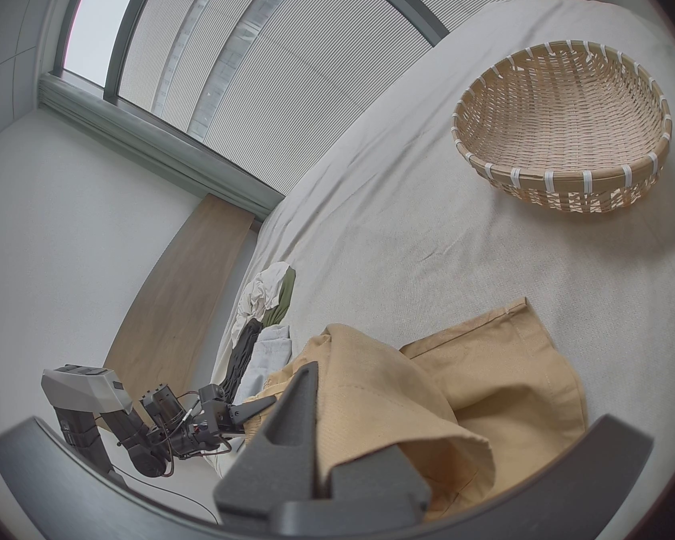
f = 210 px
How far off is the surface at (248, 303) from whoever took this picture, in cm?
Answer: 64.7 cm.
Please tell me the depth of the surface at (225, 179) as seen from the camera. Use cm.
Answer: 115.4 cm.
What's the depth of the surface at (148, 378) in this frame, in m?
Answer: 0.620 m.
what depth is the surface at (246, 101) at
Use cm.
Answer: 91.2 cm.
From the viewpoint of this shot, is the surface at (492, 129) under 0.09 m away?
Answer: No.
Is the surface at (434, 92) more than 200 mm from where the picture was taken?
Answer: Yes.
